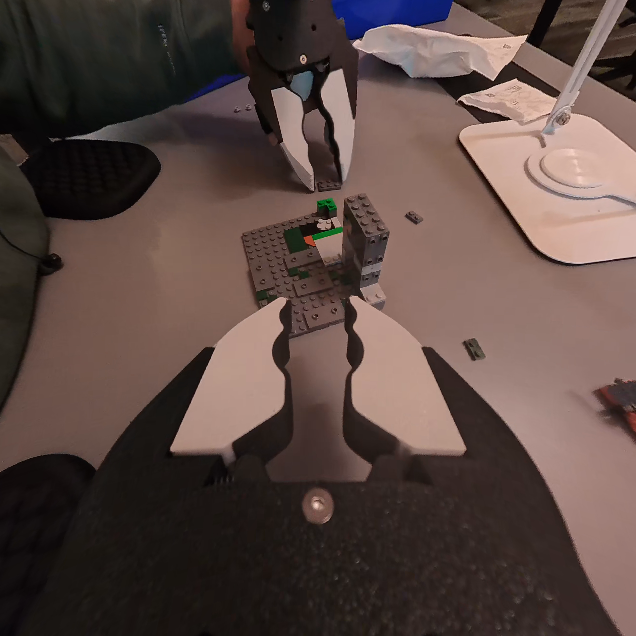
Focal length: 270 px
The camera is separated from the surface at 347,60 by 24.4cm.
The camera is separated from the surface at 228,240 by 27.3cm.
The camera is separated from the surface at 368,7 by 47.3cm.
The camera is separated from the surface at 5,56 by 25.8cm.
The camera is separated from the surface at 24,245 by 25.1cm.
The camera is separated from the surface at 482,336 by 20.5cm.
